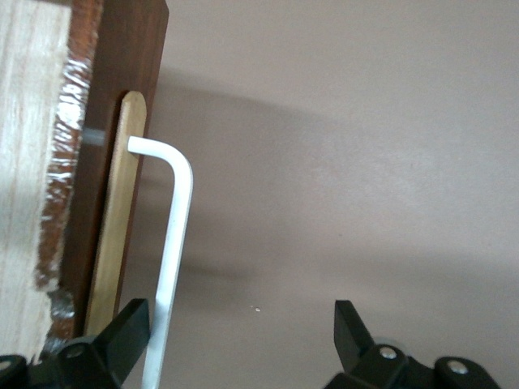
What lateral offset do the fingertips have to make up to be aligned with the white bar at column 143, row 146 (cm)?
4.4 left
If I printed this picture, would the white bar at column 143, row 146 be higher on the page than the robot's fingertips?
yes
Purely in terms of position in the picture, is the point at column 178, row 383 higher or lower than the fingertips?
lower
